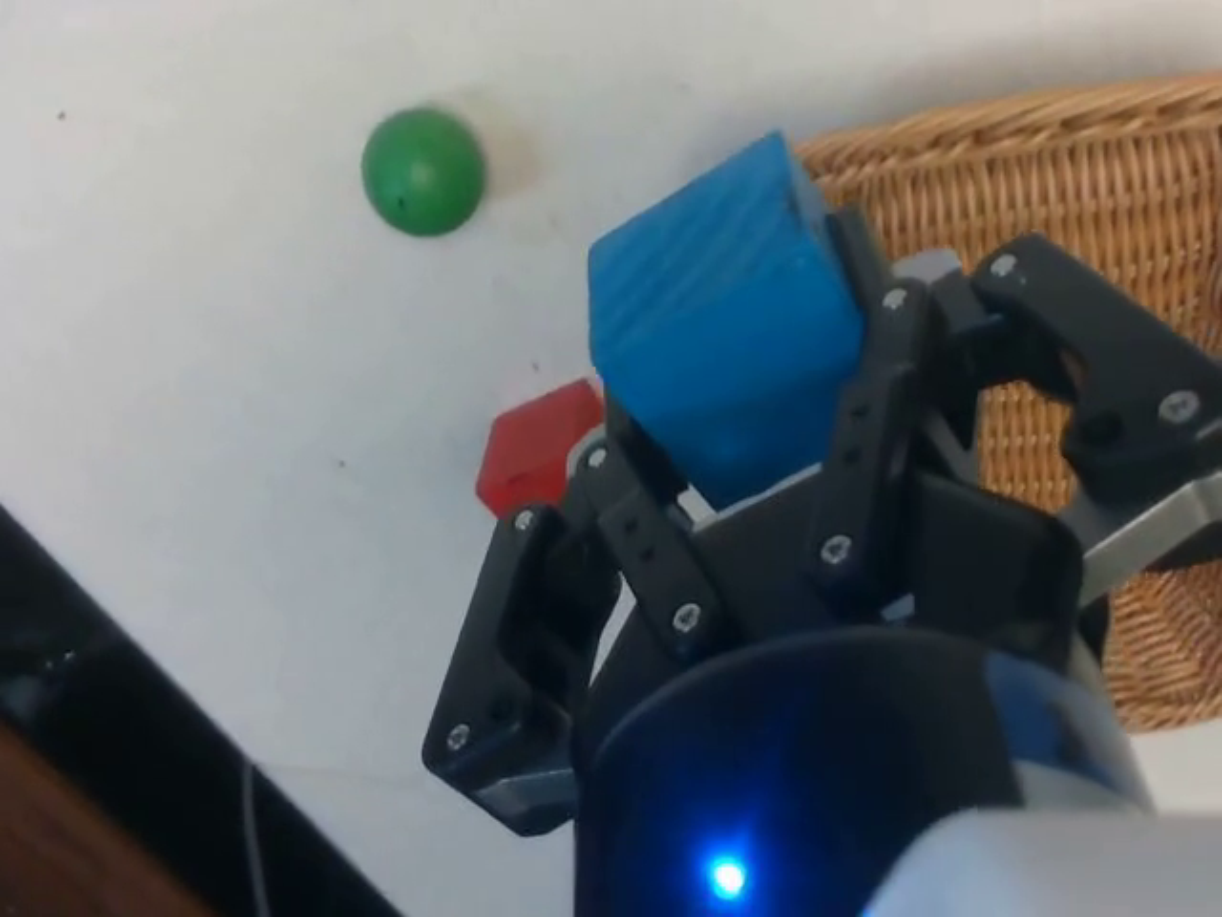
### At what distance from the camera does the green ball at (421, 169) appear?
39.9 centimeters.

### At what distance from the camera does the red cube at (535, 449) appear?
47.8 centimeters.

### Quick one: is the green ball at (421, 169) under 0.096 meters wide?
Yes.

